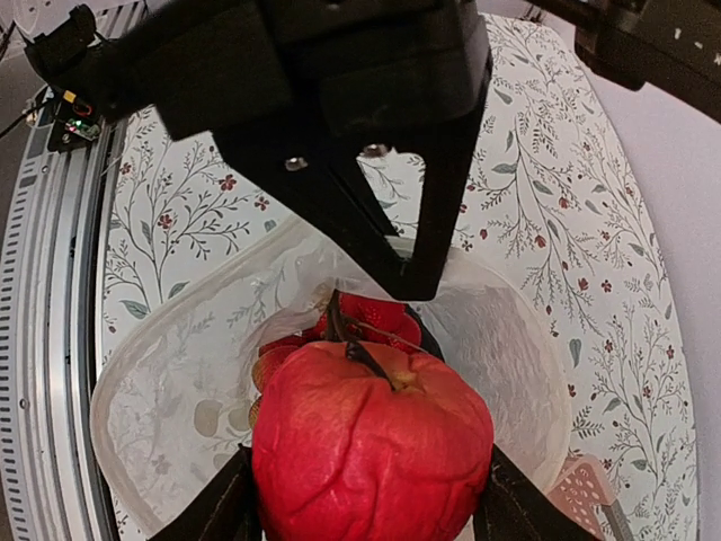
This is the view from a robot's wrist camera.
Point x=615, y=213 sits 44.4 cm from the camera.
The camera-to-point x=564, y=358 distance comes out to 36.8 cm.
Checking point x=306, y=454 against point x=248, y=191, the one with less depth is point x=306, y=454.
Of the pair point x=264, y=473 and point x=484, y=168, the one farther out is point x=484, y=168.
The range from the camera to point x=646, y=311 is 40.3 cm.
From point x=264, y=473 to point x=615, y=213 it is 53.6 cm.
